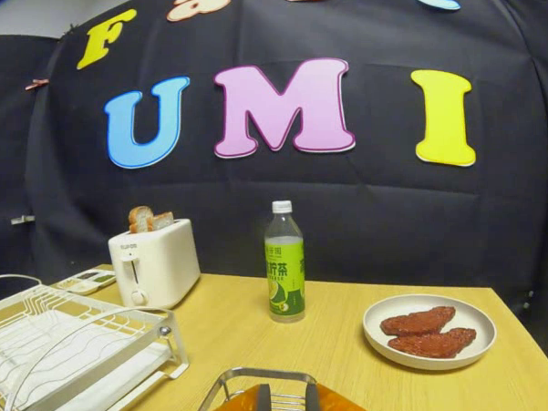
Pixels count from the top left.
### Does the surface at (500, 91) lie beyond 100 centimetres of the camera?
no

### Does the surface at (123, 122) lie beyond 37 centimetres of the camera?
yes

### Does the surface at (205, 122) lie beyond 100 centimetres of the camera?
no

### Does the surface at (277, 66) lie beyond 100 centimetres of the camera?
no

### Does the surface at (311, 78) lie beyond 100 centimetres of the camera?
no

### Does the surface at (407, 252) lie beyond 37 centimetres of the camera?
yes

### Report the depth value at the surface at (152, 346). In cm, please. Number only.
34.4

### Next, the distance between the surface at (407, 252) and the surface at (277, 66). In cm, please. Number only.
62.5

